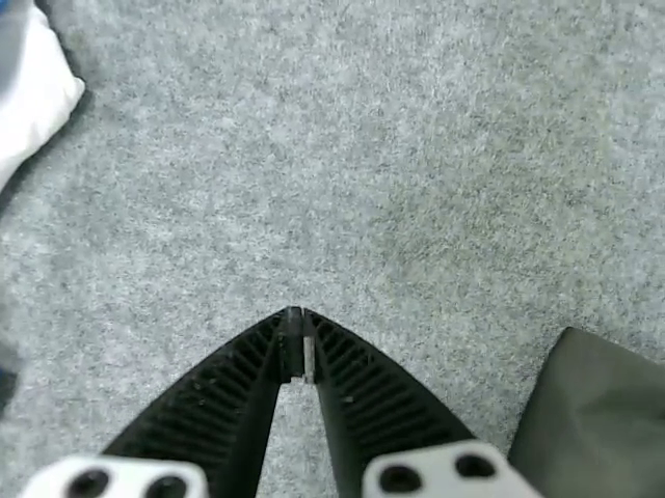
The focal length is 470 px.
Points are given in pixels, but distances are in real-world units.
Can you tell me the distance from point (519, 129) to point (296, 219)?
0.097 metres

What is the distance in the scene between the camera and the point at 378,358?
107mm

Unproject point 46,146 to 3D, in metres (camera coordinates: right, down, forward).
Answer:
(-0.100, -0.036, 0.174)

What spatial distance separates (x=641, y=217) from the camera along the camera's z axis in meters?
0.198

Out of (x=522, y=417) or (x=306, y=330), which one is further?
(x=522, y=417)

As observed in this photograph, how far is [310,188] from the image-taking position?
185 mm

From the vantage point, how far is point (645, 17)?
0.627 feet

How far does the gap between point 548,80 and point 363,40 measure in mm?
76

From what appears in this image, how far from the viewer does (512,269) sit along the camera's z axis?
7.67 inches

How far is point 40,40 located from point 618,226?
0.229 metres

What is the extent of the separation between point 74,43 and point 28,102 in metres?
0.030

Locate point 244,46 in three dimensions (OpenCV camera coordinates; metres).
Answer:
(-0.028, -0.075, 0.179)

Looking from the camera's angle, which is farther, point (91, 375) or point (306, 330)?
point (91, 375)

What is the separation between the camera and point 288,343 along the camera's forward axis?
11.8 cm

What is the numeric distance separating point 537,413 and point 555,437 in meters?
0.012

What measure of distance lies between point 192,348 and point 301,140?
92mm

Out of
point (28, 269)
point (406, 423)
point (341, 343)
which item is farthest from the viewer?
point (28, 269)

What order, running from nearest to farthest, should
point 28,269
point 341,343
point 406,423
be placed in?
point 406,423, point 341,343, point 28,269

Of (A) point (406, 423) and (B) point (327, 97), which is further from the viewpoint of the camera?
(B) point (327, 97)

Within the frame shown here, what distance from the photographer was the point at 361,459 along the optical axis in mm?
79

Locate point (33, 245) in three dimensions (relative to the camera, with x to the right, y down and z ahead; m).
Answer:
(-0.106, 0.001, 0.177)

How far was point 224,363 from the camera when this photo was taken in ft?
0.344

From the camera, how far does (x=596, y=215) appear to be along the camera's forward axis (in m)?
0.196
